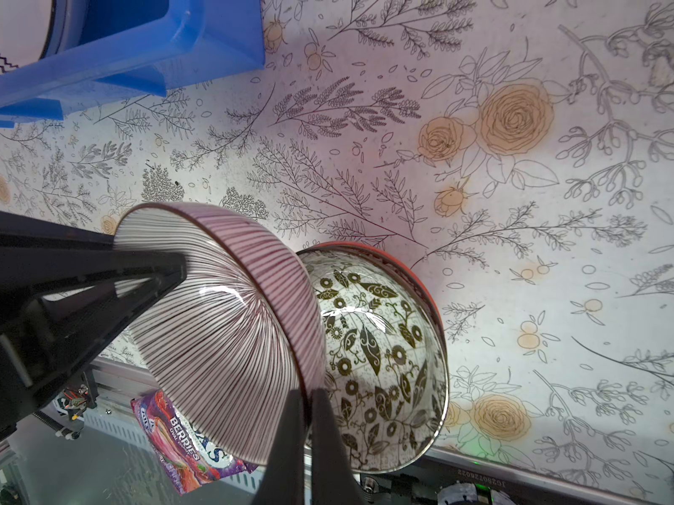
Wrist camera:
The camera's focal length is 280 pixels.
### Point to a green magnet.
This image doesn't seem to have a green magnet in it.

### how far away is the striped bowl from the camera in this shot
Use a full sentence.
The range from the camera to the striped bowl is 15 centimeters.

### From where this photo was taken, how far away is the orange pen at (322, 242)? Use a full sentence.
I can't see the orange pen here.

